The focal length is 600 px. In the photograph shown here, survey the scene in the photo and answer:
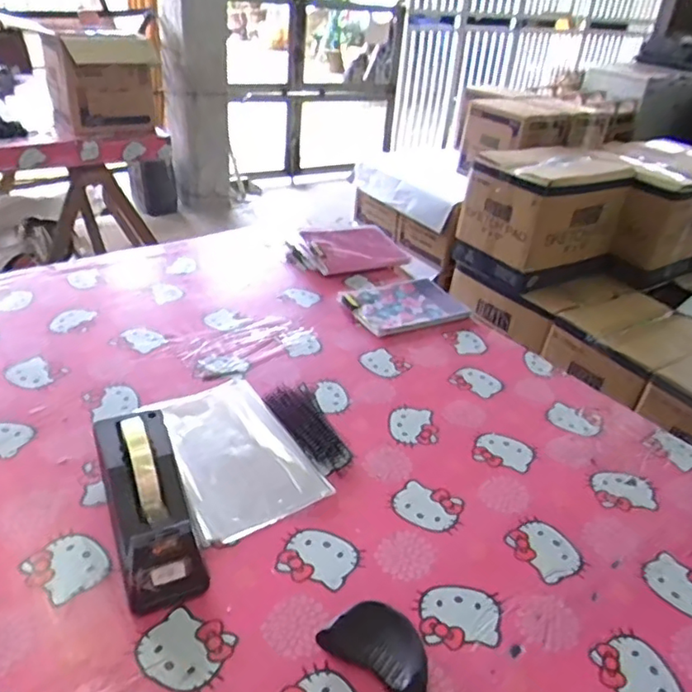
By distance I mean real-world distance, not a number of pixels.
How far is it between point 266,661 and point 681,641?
42.0 centimetres

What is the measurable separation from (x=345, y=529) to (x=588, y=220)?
1.626 m

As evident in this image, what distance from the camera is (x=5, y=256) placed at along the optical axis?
2.134 m

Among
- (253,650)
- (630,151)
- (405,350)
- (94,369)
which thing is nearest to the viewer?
(253,650)

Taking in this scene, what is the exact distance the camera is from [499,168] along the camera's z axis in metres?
1.968

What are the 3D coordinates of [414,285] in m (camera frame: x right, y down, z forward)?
(0.140, -0.123, 1.206)

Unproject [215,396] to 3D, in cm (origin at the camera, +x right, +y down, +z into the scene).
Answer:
(-18.9, 7.4, 86.4)

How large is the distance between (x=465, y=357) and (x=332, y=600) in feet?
1.774

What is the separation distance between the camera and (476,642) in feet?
1.934

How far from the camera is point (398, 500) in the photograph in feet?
2.434

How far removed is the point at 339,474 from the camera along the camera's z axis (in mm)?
760

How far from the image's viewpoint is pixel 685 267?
2.324 meters

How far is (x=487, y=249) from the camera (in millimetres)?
2088

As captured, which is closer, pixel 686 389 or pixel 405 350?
pixel 405 350

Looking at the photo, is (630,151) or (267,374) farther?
(630,151)

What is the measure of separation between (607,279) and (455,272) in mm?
541

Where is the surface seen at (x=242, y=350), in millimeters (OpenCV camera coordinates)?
(-173, 8, 995)

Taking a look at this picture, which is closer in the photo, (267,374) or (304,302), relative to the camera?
(267,374)

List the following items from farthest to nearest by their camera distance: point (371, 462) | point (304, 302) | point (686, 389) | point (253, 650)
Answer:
point (686, 389) → point (304, 302) → point (371, 462) → point (253, 650)

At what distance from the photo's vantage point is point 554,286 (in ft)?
6.794

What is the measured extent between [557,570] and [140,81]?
1.936m

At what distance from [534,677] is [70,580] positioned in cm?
46.5

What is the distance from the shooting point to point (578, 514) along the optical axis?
744 millimetres
